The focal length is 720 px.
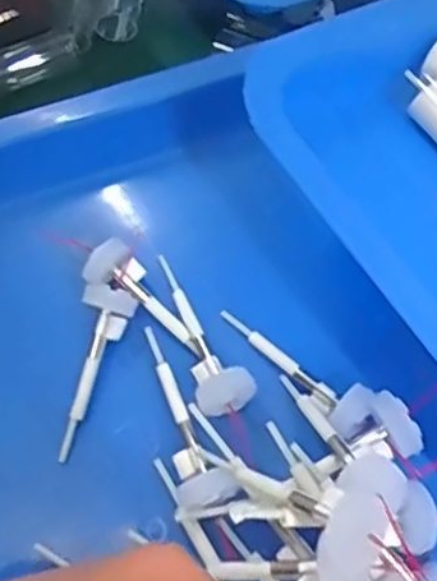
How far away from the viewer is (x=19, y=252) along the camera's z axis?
32.7cm

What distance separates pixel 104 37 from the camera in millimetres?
356

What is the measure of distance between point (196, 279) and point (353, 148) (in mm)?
130

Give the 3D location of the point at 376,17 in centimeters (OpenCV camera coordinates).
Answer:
(6.1, -10.5, 26.7)

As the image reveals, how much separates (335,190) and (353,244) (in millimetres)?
20

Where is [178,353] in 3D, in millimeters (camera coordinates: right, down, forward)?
(-15, 22, 279)

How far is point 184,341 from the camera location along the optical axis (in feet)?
0.924

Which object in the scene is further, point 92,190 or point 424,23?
point 92,190

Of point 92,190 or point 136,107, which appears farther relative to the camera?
point 92,190

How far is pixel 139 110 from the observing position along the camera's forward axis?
0.295m

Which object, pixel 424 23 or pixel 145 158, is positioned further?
pixel 145 158

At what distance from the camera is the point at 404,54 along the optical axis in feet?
0.898

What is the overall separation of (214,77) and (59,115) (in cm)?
6.6

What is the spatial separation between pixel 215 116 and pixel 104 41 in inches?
3.80

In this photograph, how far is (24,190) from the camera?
312 mm

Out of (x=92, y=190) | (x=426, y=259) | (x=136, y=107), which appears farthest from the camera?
(x=92, y=190)

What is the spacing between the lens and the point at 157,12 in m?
0.368

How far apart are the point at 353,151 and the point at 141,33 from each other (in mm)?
166

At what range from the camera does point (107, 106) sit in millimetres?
295

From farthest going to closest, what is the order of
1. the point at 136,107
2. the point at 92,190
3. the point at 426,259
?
the point at 92,190 > the point at 136,107 > the point at 426,259

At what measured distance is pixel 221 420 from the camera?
10.72 inches

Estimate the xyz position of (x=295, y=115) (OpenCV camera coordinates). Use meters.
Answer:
(0.027, -0.060, 0.243)
